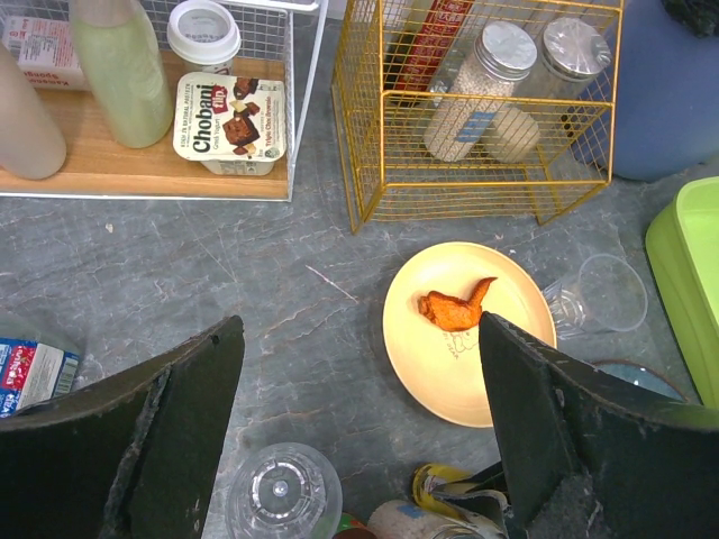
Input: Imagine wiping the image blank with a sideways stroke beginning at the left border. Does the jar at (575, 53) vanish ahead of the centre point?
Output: no
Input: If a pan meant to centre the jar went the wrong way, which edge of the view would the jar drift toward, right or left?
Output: right
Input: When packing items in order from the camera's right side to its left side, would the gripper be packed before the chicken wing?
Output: no
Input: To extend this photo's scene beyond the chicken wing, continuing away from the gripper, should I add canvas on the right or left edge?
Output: right
